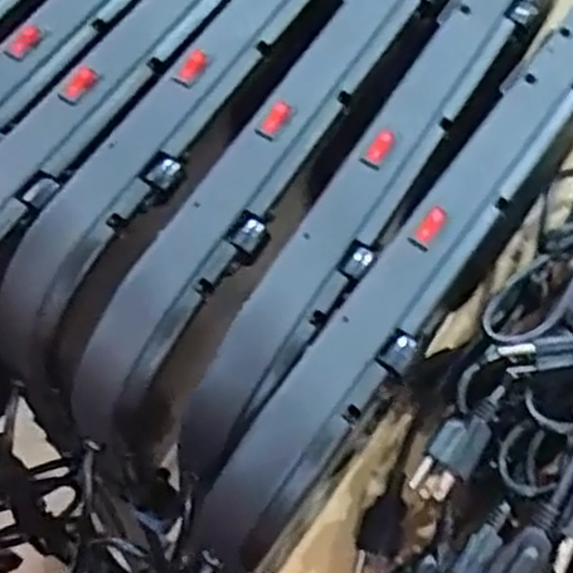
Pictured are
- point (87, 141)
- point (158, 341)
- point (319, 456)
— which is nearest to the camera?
point (319, 456)

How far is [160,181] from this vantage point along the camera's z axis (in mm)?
508

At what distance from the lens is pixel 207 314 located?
1.569ft

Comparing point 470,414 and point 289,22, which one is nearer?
point 470,414

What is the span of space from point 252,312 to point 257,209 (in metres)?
0.07

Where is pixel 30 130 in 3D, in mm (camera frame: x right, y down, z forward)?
(-157, -96, 526)

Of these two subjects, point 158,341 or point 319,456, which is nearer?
point 319,456

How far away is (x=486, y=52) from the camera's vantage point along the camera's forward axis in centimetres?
54.8

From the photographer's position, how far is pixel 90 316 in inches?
19.36

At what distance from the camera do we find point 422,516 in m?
0.53

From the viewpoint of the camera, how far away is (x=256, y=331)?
454 mm

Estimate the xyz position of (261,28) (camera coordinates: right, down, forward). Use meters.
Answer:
(-0.016, -0.169, 0.558)

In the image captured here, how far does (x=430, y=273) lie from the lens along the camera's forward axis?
46.5cm

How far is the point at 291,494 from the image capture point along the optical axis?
0.42 meters

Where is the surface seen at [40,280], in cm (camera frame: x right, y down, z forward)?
(-13.8, -0.3, 48.0)

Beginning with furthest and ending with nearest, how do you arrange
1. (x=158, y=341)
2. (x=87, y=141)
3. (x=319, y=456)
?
(x=87, y=141) > (x=158, y=341) > (x=319, y=456)

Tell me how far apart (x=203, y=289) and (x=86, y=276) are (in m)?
0.07

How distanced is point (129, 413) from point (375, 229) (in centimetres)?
17.9

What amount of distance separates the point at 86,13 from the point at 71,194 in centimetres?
14.9

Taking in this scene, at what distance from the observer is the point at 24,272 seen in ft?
1.58

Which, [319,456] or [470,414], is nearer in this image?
[319,456]

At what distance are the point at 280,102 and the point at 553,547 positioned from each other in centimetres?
29.7

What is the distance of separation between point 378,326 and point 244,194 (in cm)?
11.3
